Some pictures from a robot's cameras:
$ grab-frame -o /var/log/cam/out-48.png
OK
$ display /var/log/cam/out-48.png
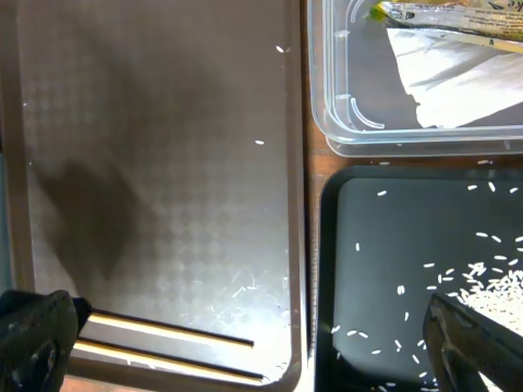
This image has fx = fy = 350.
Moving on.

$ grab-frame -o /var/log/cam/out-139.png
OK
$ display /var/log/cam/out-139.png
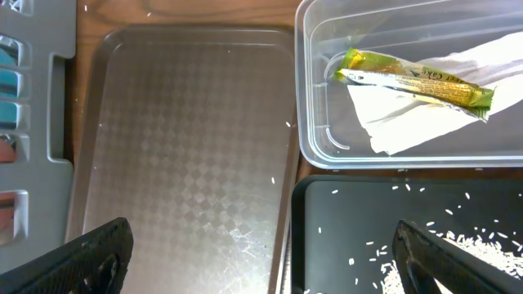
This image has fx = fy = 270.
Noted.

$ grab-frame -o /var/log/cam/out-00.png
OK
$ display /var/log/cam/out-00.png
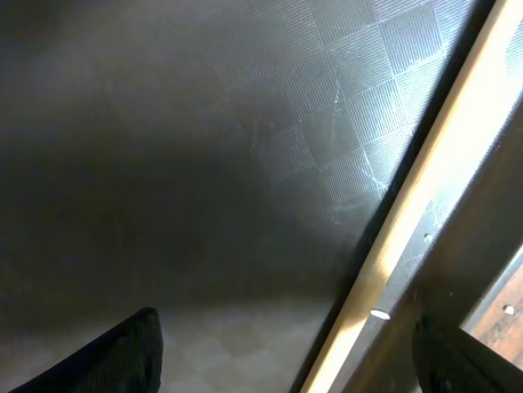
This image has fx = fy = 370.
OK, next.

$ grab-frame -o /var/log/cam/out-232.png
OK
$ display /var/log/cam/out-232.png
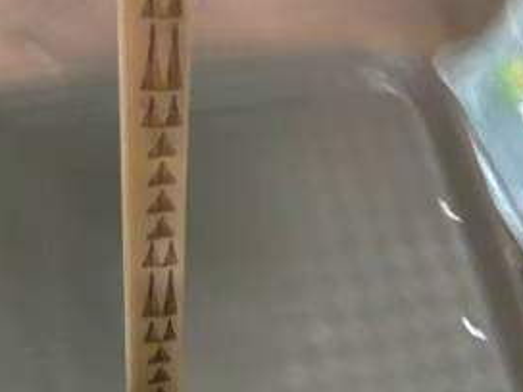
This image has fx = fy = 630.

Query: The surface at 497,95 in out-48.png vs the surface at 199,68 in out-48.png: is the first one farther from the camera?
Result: nope
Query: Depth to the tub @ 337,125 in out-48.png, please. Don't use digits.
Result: twenty-seven centimetres
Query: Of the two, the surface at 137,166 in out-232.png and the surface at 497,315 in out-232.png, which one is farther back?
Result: the surface at 497,315 in out-232.png
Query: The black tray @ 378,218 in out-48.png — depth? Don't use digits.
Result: twenty-seven centimetres
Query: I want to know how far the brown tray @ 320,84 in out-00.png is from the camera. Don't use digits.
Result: nine centimetres
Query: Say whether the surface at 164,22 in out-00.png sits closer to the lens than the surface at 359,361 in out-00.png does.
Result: yep
